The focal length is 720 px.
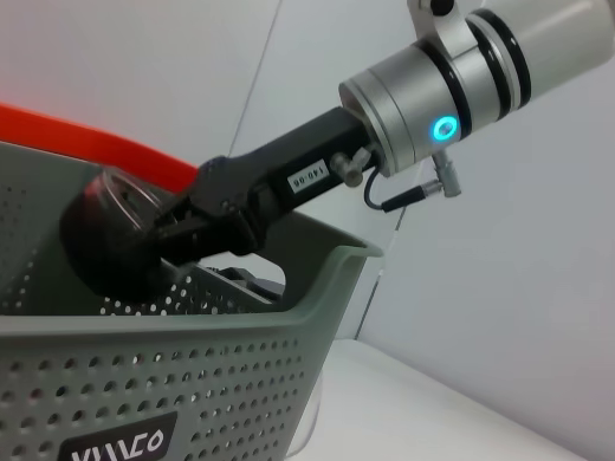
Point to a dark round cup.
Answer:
[109,232]

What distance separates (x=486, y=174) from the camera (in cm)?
96.0

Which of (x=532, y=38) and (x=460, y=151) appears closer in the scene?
(x=532, y=38)

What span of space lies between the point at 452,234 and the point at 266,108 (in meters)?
0.39

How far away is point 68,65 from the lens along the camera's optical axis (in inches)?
19.71

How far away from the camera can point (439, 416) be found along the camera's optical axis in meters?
0.82

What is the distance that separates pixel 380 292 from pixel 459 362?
5.60 inches

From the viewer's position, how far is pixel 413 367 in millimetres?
988

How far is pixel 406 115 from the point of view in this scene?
15.12 inches

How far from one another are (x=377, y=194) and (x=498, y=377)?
0.28 metres

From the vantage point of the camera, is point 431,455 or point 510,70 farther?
point 431,455

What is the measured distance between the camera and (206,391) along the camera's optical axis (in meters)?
0.31

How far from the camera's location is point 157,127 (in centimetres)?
58.7

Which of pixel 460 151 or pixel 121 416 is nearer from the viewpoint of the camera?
pixel 121 416

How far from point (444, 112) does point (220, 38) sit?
0.28 metres

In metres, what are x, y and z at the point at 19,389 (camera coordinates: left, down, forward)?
(0.092, 0.051, 0.228)

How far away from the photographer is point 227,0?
1.965 feet

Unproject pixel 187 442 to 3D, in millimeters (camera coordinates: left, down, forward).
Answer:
(52, 92, 312)
